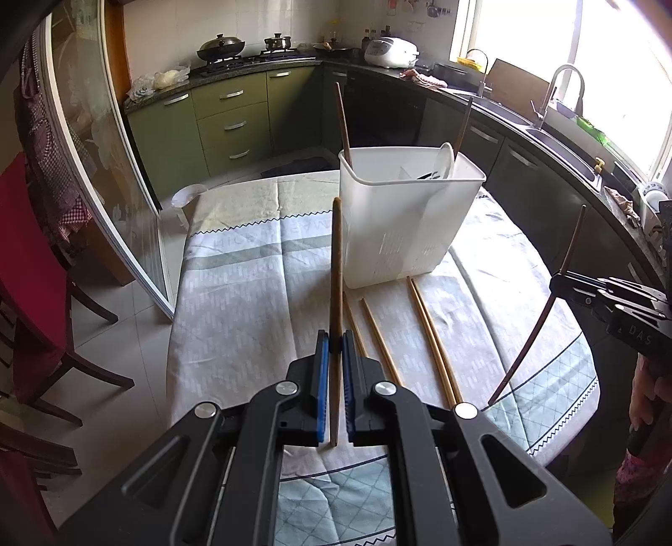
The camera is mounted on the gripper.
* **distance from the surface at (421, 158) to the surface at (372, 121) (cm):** 124.4
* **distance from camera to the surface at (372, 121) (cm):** 124.5
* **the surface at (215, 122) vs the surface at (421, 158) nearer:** surface at (421, 158)
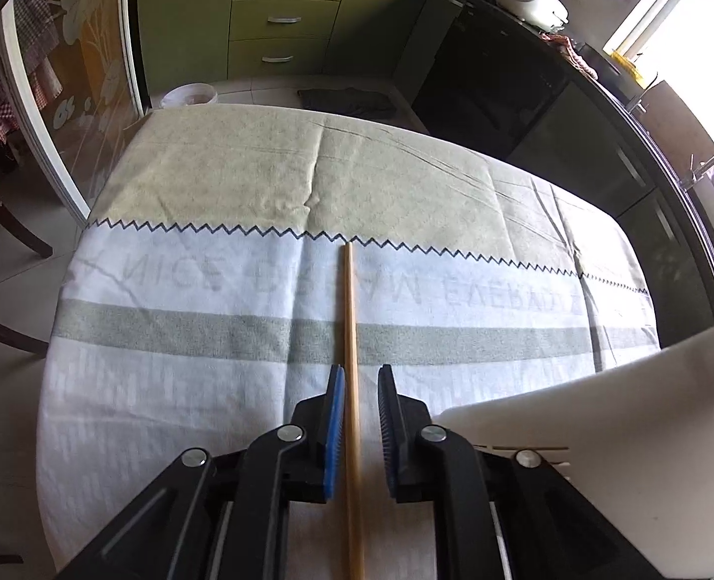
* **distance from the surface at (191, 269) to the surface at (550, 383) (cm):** 24.1
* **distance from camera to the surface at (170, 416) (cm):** 11.8
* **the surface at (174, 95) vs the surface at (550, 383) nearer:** surface at (550, 383)
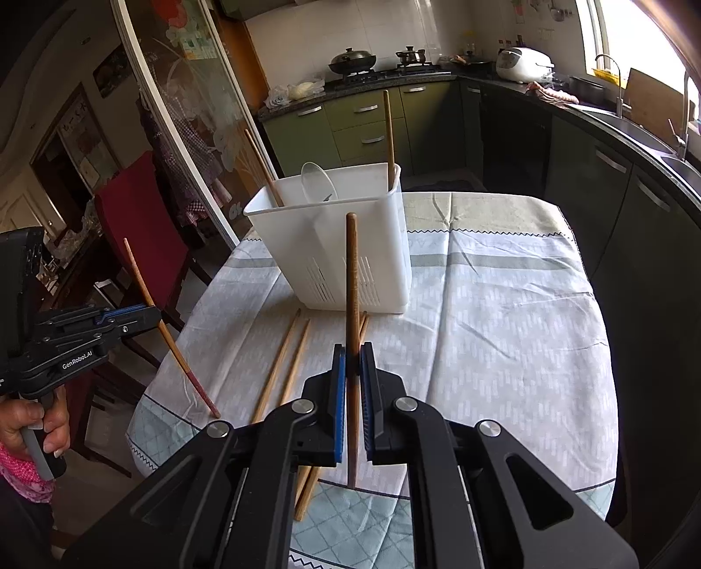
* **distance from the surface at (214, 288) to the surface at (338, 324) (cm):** 25.7
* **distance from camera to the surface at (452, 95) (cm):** 127.2
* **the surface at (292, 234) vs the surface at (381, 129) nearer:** surface at (292, 234)
